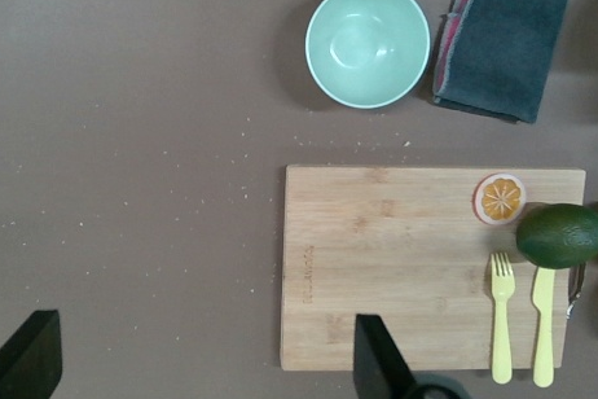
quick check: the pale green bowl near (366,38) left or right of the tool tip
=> right
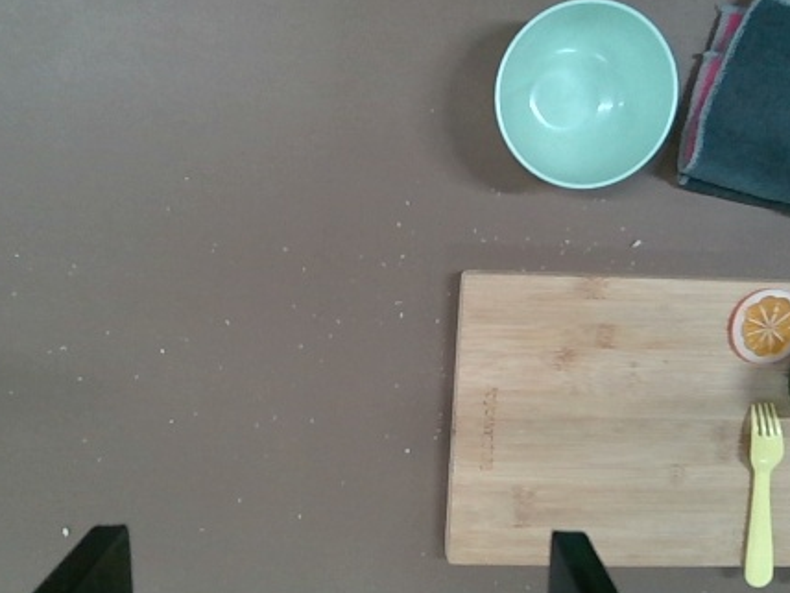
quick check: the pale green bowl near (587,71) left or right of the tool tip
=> right
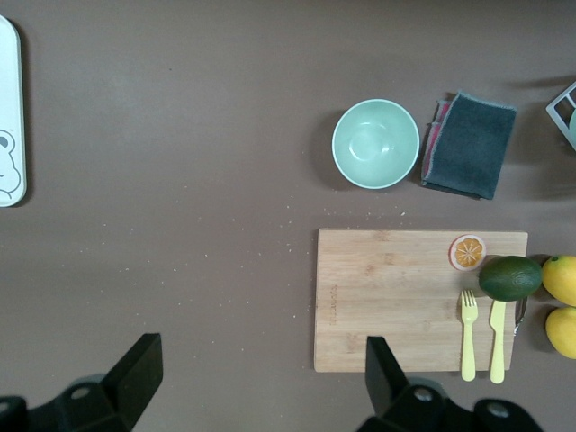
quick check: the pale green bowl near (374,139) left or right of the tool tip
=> right
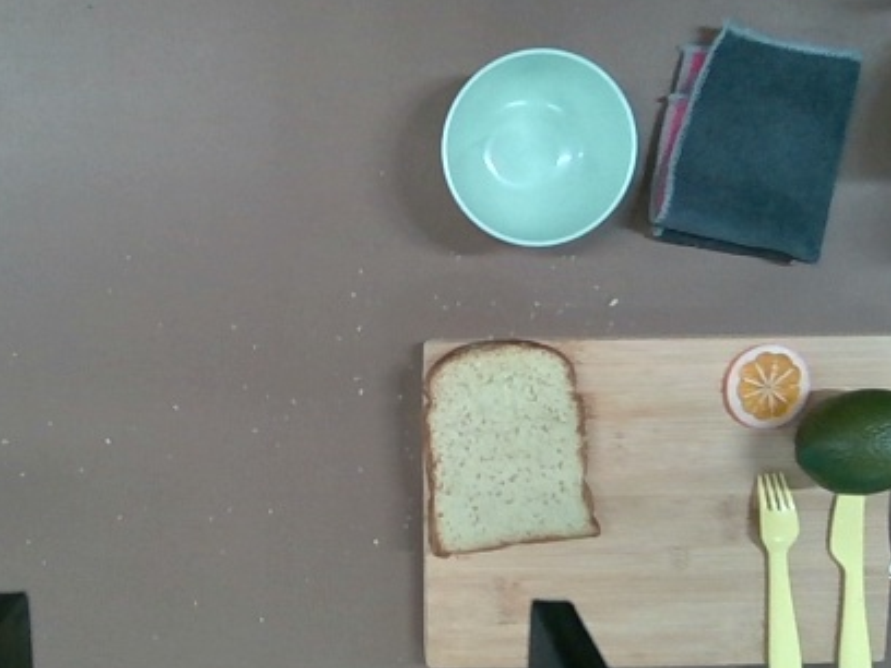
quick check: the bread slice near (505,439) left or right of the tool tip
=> right
